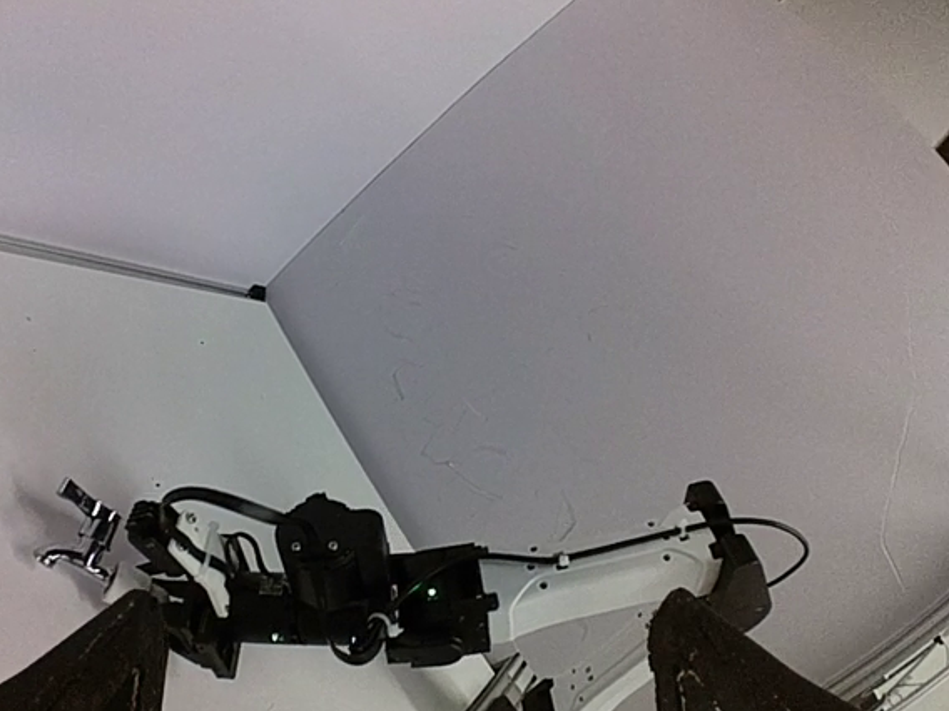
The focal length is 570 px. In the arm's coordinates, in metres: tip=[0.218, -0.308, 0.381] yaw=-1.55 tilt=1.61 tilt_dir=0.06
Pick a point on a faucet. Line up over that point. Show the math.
Faucet: at (82, 538)
Where the gripper would land: below the picture
Offset right in the picture ≈ -0.027 m
Offset up in the picture ≈ 0.233 m
Picture right, in the arm's axes = (cos(yaw), sin(yaw)) = (cos(-1.55), sin(-1.55)) = (0.021, -1.000)
Picture up, in the arm's axes = (-sin(yaw), cos(yaw)) = (1.000, 0.021)
Move = offset right · picture right + offset up · picture up = -0.027 · (0.021, -1.000) + 0.233 · (1.000, 0.021) = (0.232, 0.032) m
New position = tip + move = (0.218, -0.308) + (0.232, 0.032) = (0.450, -0.276) m
Length of the move = √(0.232² + 0.032²) = 0.234 m
Lined up before moving (within 0.02 m)? 0.234 ≥ 0.02, so no
